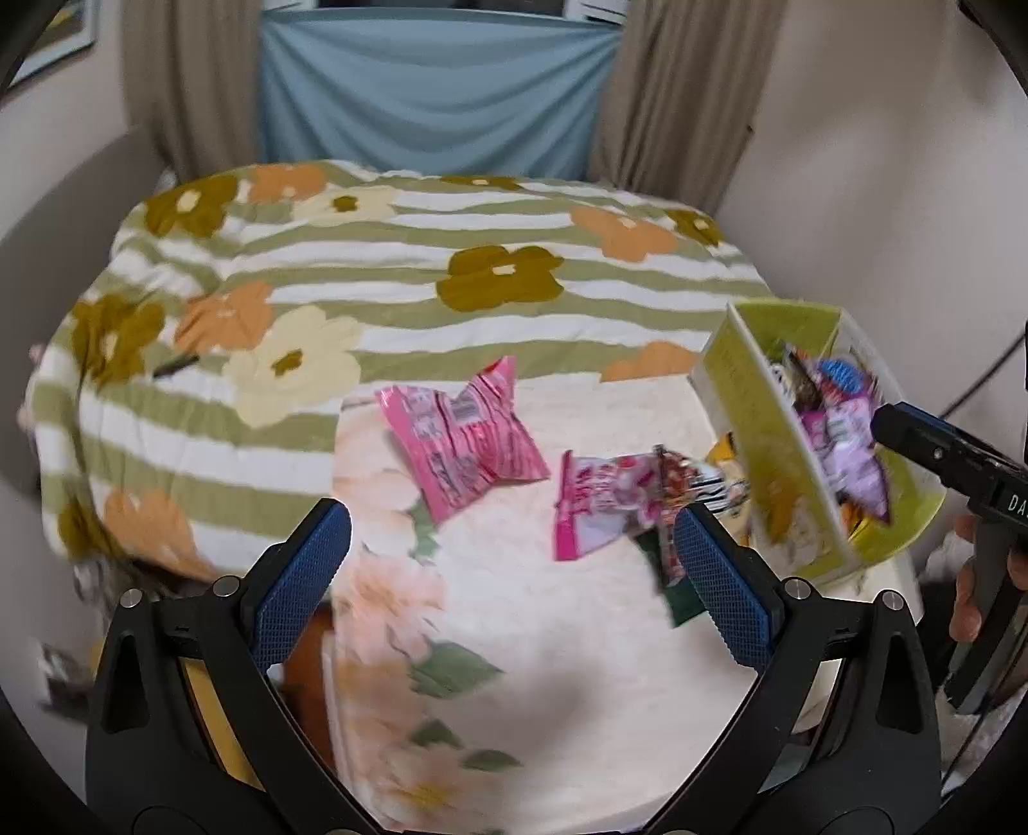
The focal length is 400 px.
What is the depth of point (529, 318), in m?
0.72
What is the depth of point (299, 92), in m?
0.91
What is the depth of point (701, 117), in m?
1.07
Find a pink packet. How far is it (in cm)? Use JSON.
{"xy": [462, 444], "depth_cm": 30.0}
